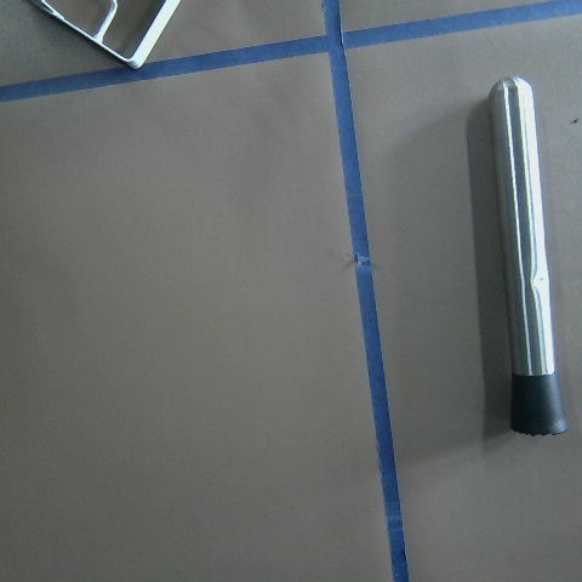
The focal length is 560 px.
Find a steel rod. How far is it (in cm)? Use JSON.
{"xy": [528, 254], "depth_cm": 32.8}
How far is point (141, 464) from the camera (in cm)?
36.7
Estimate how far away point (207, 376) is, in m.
0.361
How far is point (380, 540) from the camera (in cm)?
36.4
